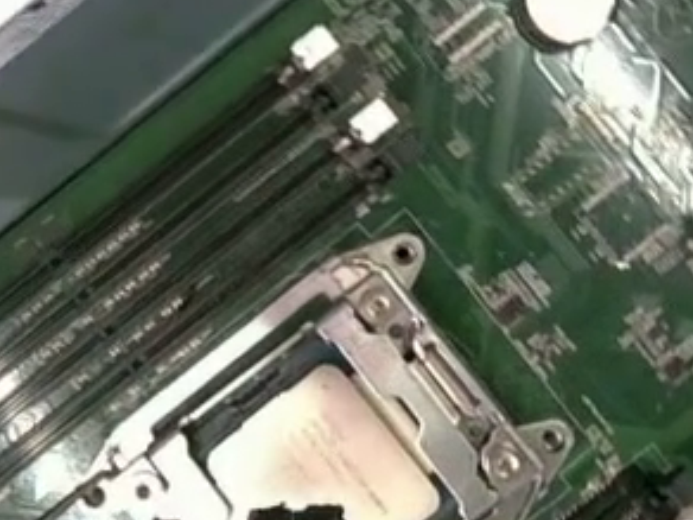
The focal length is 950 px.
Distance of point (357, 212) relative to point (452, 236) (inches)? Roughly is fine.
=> 1
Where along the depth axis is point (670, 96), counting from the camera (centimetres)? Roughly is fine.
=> 23
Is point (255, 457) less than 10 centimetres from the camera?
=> nope
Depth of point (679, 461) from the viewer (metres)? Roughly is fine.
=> 0.23
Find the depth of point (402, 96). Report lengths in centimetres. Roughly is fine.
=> 22
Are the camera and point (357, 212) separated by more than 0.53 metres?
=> nope
